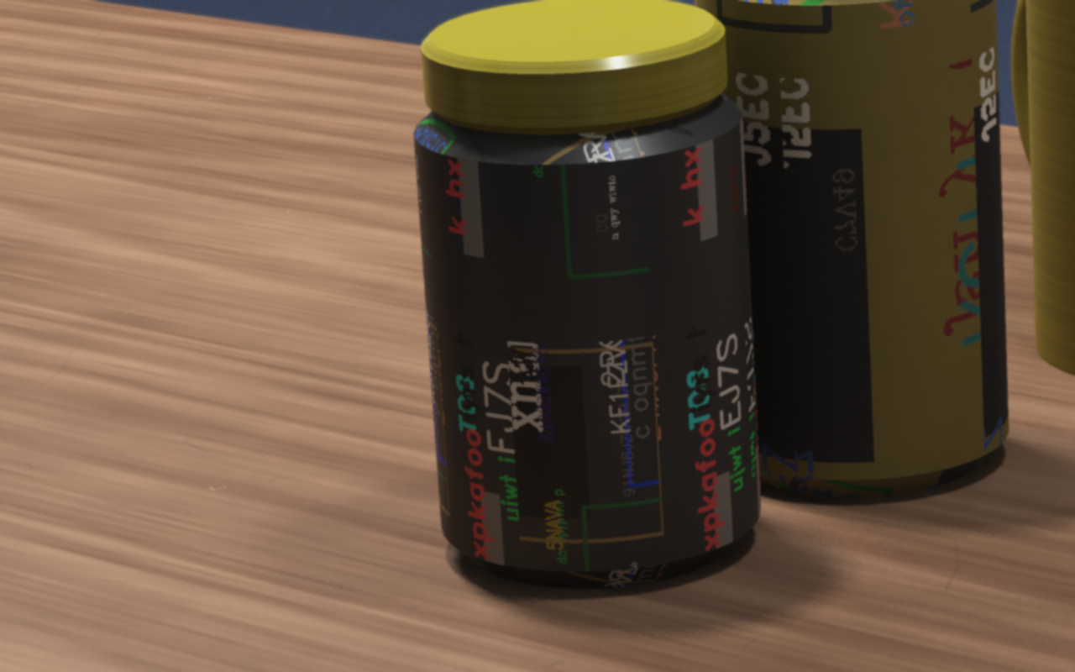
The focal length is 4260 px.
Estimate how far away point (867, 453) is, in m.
0.920
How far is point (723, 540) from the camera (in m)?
0.886
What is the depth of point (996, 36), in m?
0.920
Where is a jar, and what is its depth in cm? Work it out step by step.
Pixel: (587, 291)
Edges: (425, 301), (750, 285)
Apparent size = sqrt((750 - 425)^2 + (301 - 285)^2) = 325 px
Real size: about 6.7 cm
Depth = focal length * real size / apparent size = 4260 * 6.7 / 325 = 87.8 cm
